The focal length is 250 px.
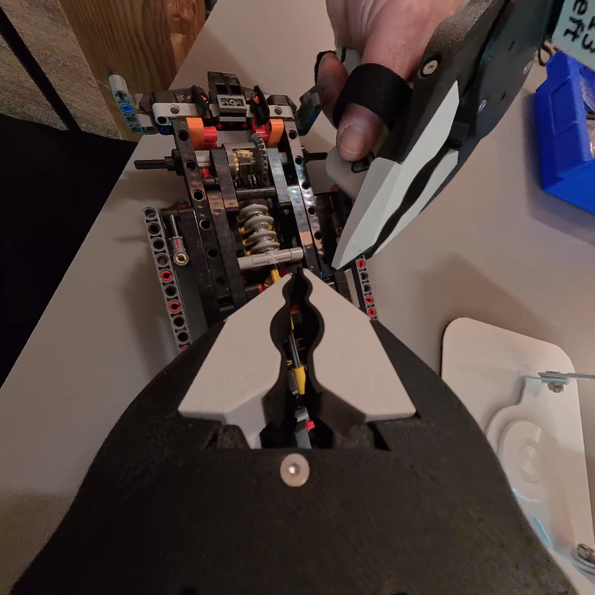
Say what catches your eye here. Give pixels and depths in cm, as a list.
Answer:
- bin [566, 135]: 30.2 cm
- desk [451, 289]: 25.1 cm
- flat board [476, 360]: 23.5 cm
- lego model [231, 206]: 14.2 cm

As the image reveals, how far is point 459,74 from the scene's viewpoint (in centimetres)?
11.1

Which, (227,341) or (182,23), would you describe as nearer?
(227,341)

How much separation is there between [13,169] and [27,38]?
136.7cm

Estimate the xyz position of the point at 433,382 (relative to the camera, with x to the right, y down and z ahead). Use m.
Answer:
(0.039, 0.025, 0.072)

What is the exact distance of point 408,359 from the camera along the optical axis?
0.261ft

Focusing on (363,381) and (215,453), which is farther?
(363,381)

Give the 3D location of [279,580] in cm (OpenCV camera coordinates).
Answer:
(-0.3, 4.2, 3.7)

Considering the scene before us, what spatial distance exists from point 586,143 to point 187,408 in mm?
465

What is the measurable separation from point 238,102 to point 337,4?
0.078 meters

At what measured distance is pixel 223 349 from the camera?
0.270 ft

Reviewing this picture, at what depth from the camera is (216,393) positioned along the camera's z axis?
0.068 m

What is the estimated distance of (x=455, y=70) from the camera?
0.352 feet

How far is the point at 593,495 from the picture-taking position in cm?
23.9

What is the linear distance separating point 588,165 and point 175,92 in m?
0.415

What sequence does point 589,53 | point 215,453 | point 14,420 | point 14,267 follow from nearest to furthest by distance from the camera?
1. point 215,453
2. point 589,53
3. point 14,420
4. point 14,267

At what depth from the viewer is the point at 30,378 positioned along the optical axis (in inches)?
5.87

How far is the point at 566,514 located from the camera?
0.219 metres
